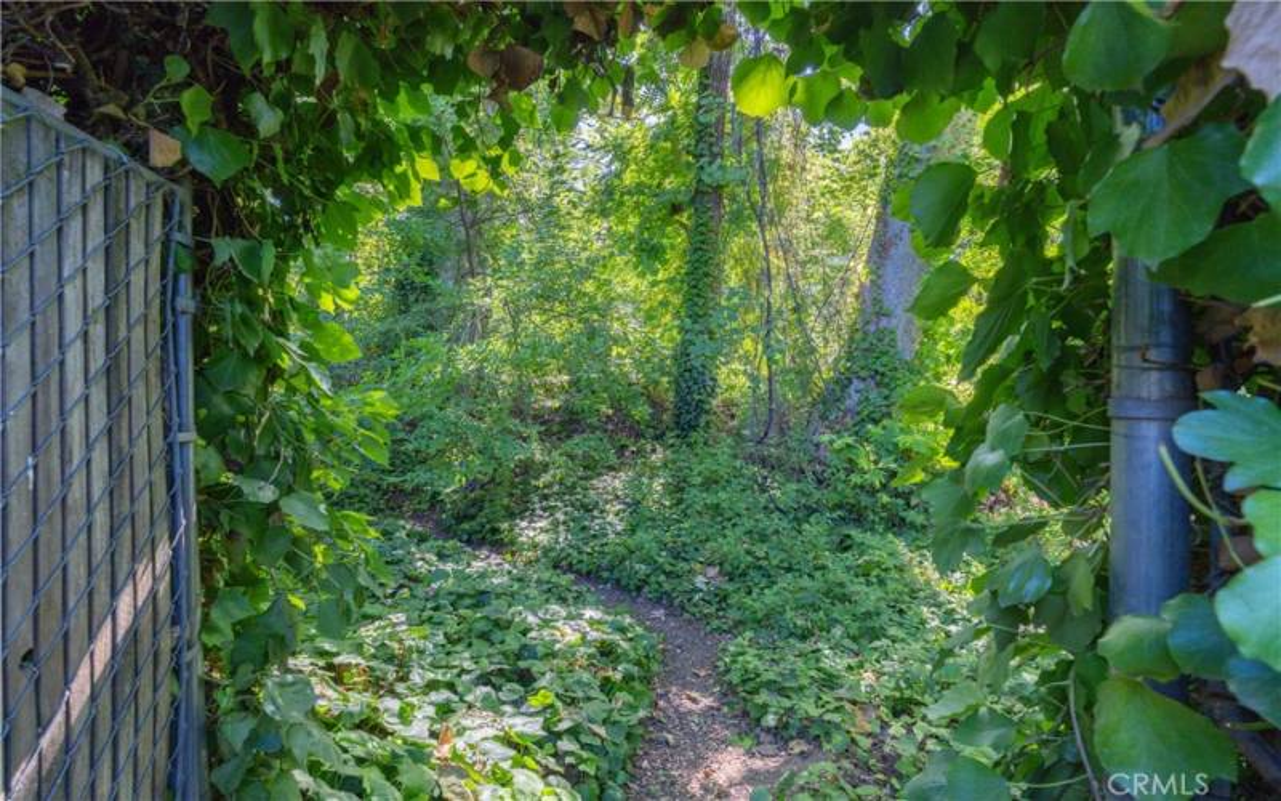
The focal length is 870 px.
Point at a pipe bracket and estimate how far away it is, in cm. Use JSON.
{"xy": [1148, 407], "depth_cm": 74.5}
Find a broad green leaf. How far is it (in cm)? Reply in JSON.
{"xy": [1168, 193], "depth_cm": 63.3}
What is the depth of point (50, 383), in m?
0.948
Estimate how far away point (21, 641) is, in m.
0.897
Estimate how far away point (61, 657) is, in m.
0.958
